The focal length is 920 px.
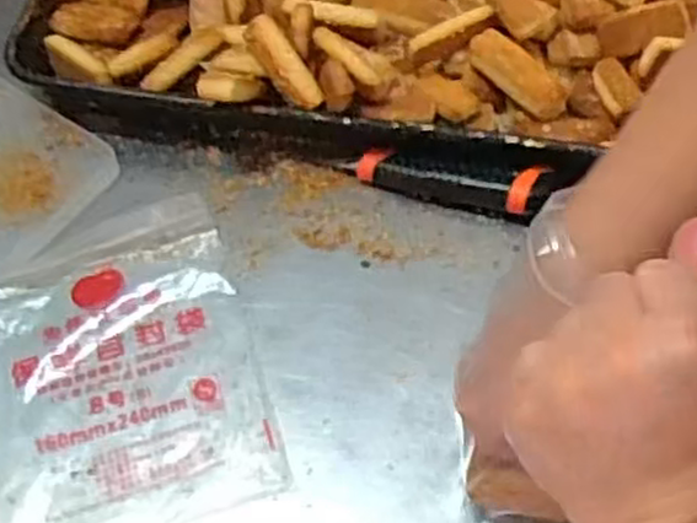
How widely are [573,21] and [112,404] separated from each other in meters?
0.413

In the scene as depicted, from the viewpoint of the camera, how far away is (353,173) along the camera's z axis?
2.126 feet

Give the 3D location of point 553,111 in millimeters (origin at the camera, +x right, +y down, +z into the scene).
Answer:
(142, -104, 636)

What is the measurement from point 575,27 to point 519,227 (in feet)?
0.523

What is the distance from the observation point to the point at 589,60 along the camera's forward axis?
662 millimetres

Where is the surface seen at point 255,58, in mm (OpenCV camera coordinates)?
(-65, -142, 652)

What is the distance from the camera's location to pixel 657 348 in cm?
31.3

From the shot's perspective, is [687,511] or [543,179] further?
[543,179]

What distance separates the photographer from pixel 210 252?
630 millimetres

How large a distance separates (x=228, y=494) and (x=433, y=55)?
0.349m

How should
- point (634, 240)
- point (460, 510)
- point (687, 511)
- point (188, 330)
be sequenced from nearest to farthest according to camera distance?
point (687, 511), point (634, 240), point (460, 510), point (188, 330)

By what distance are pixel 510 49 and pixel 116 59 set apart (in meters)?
0.285

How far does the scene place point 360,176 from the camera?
2.115 feet

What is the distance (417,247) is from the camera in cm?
62.3

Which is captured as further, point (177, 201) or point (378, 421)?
point (177, 201)

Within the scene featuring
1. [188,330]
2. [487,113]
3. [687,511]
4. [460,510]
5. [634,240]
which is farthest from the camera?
[487,113]

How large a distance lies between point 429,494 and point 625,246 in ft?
0.699

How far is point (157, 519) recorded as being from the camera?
1.740 ft

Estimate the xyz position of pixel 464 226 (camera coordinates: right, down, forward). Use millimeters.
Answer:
(79, -24, 623)

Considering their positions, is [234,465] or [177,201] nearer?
[234,465]

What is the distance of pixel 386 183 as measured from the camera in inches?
25.25

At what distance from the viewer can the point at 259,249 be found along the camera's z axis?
629 millimetres

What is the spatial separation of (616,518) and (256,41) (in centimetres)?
42.7
